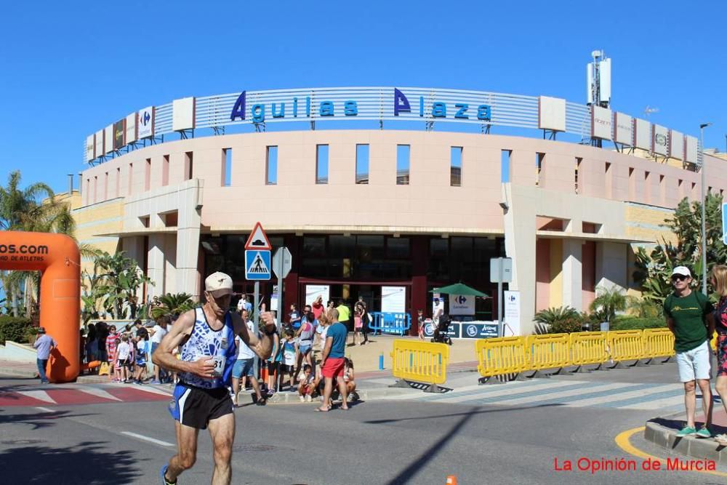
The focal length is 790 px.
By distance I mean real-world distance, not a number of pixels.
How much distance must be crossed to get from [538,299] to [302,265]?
438 inches

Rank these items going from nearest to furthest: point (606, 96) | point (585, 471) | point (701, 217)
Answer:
point (585, 471) < point (701, 217) < point (606, 96)

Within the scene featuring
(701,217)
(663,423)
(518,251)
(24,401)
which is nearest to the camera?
(663,423)

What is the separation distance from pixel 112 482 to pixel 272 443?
2688mm

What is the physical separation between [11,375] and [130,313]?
13461 mm

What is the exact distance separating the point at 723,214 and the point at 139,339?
1458cm

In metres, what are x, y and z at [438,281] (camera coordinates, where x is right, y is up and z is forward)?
(3.49, -1.79, 36.62)

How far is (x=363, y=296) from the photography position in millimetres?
36656

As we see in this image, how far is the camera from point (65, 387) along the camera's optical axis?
733 inches

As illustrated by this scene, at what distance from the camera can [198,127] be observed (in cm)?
3844

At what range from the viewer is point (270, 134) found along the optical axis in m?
36.0

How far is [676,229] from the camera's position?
41.6m

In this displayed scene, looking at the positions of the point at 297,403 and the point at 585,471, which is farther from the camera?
the point at 297,403

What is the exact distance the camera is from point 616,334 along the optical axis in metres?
21.0

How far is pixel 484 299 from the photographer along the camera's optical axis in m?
37.2

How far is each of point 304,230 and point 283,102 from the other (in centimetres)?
621

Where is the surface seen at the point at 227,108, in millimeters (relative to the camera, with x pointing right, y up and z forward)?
(-6486, 6364, 37594)

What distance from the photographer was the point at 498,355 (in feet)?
57.2

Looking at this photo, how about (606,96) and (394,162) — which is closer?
(394,162)

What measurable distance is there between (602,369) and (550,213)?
50.4 feet

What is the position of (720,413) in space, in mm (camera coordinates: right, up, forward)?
(5056, -2417, 11180)

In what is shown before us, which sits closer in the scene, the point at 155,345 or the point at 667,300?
the point at 667,300

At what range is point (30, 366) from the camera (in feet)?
90.4
